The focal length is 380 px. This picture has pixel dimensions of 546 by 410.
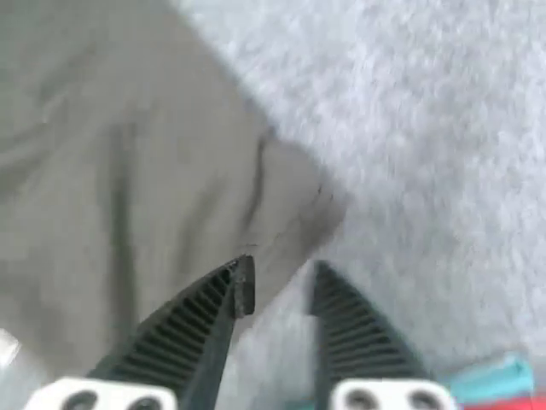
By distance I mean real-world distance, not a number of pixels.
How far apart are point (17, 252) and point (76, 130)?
0.208 feet

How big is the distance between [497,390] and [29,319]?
0.832ft

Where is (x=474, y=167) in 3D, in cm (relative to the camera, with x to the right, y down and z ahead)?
(11.2, -2.2, 22.4)

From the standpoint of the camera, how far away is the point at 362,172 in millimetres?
210

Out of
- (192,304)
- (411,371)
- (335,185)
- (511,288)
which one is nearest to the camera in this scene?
(411,371)

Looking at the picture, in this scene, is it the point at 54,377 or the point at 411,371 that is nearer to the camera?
the point at 411,371

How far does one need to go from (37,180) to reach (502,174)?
0.816 feet

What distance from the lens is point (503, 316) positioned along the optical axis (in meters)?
0.25

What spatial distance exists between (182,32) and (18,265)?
13.3cm

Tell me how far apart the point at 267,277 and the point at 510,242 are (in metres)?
0.15

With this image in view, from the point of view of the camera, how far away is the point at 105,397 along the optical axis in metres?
0.07

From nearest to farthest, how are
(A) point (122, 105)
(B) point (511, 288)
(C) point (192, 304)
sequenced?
(C) point (192, 304) → (A) point (122, 105) → (B) point (511, 288)

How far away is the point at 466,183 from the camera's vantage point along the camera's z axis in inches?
8.85

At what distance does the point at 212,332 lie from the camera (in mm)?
95

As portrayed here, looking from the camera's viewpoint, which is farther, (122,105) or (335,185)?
(335,185)

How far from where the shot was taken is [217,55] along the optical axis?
0.18 meters

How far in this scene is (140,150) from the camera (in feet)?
0.60

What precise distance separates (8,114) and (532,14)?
0.28 m

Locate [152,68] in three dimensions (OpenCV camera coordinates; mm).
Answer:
(-60, -64, 180)

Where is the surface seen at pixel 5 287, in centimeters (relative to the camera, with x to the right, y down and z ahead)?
(-13.0, 3.9, 18.1)

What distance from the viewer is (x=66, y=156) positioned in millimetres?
178

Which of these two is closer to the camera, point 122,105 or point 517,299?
point 122,105

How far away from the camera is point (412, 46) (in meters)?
0.20
